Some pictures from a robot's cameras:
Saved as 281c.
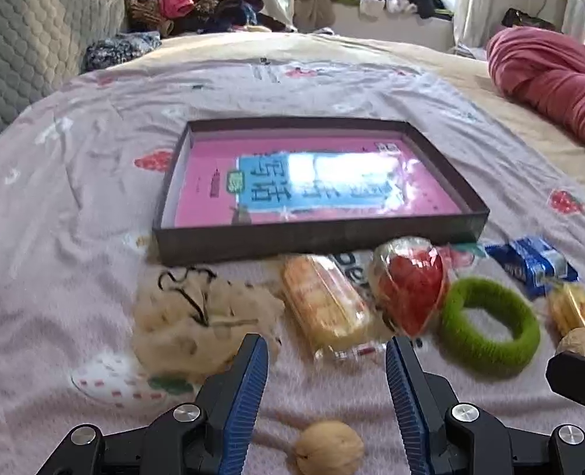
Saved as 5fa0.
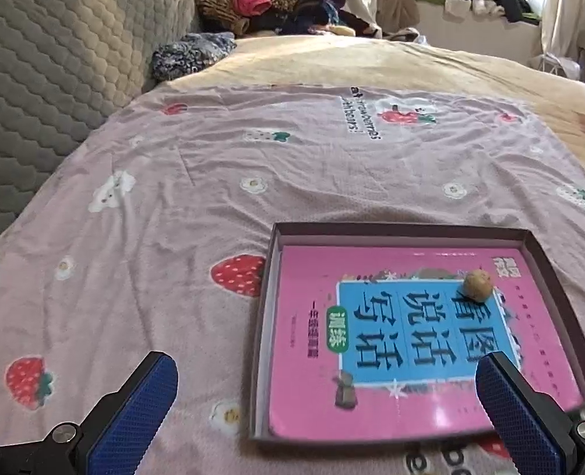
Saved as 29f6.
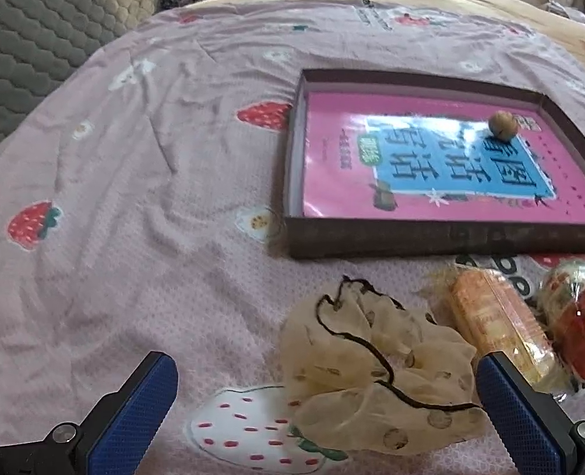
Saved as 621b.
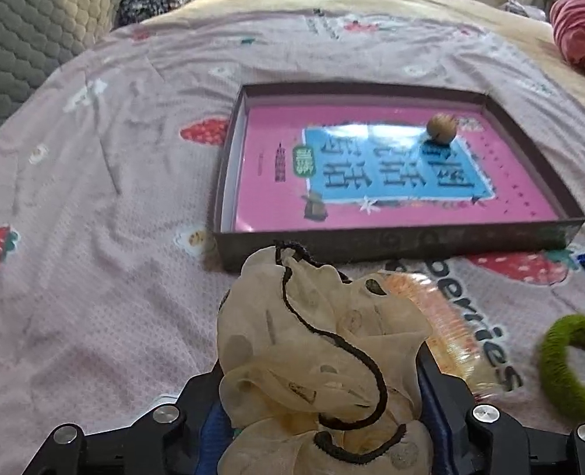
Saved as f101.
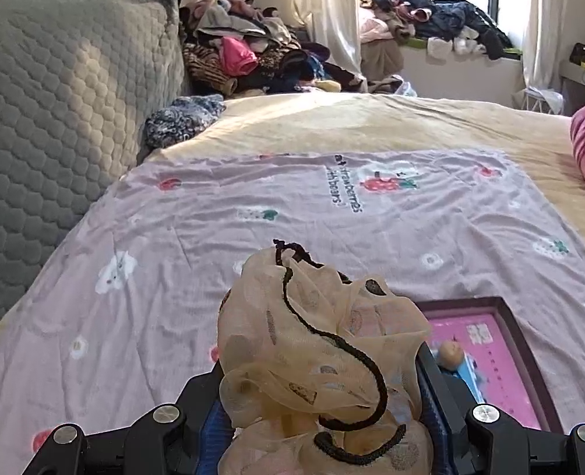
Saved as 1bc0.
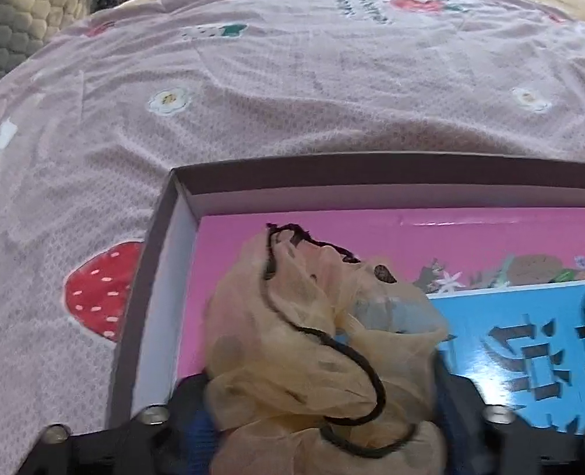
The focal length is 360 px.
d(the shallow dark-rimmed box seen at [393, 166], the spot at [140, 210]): 135 mm
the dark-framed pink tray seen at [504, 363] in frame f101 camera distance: 351 mm
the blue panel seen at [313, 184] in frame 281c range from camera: 380 mm
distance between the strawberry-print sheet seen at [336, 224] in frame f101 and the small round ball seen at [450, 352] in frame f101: 304 mm
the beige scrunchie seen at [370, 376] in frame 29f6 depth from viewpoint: 124 mm
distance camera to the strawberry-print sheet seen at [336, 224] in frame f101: 598 mm
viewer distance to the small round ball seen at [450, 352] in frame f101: 351 mm
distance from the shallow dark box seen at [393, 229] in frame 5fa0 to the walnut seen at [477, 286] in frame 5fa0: 112 mm
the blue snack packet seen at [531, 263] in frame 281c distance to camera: 261 mm
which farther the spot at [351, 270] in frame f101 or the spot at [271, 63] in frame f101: The spot at [271, 63] in frame f101
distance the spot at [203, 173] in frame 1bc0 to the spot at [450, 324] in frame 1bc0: 126 mm
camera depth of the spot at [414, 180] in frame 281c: 399 mm
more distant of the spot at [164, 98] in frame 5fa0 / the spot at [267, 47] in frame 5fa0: The spot at [267, 47] in frame 5fa0
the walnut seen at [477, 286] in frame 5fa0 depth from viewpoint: 316 mm
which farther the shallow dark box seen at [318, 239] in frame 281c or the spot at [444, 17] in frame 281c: The spot at [444, 17] in frame 281c
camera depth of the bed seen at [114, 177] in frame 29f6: 298 mm
